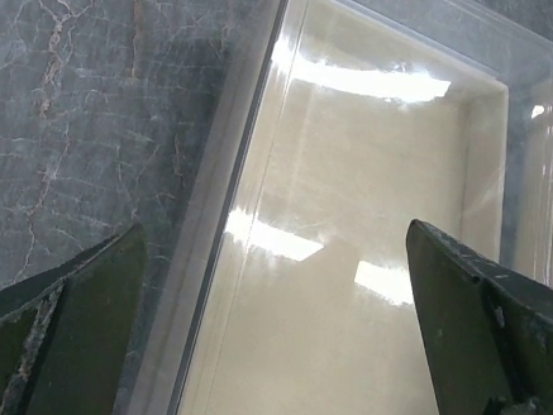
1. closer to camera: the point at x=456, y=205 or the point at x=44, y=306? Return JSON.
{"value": "point at x=44, y=306"}
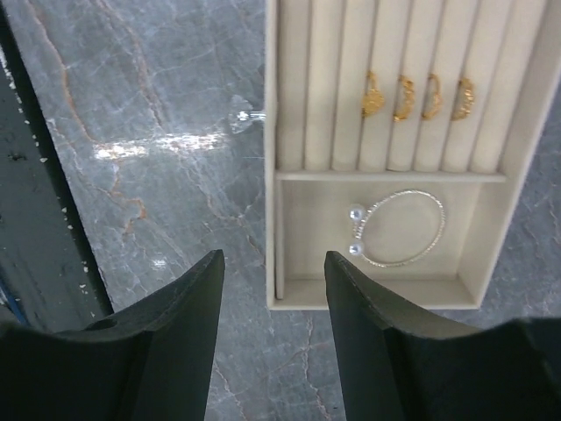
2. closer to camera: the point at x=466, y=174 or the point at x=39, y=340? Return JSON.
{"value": "point at x=39, y=340"}
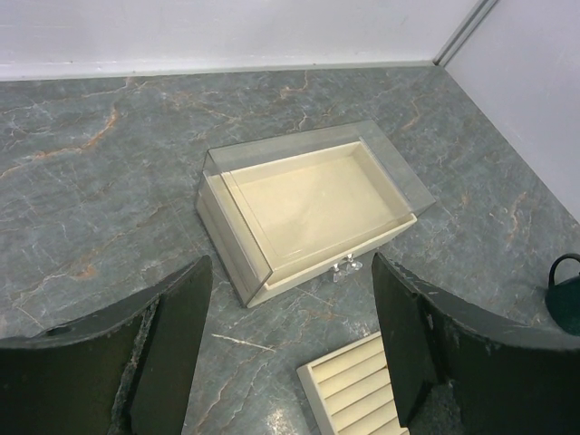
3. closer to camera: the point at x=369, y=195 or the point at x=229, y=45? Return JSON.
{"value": "point at x=369, y=195"}
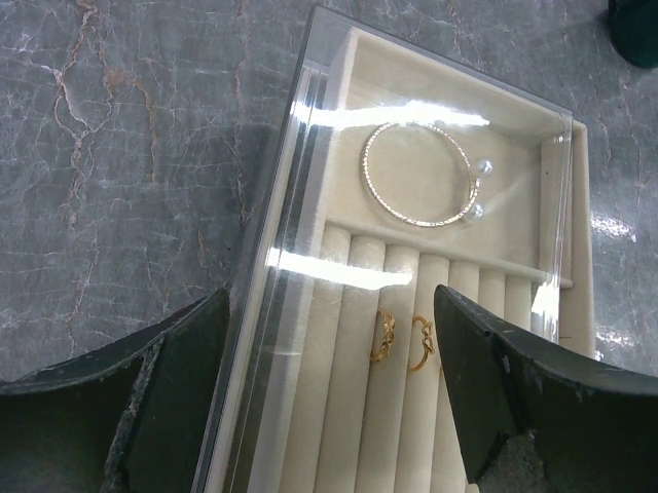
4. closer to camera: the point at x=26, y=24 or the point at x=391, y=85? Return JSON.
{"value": "point at x=391, y=85"}
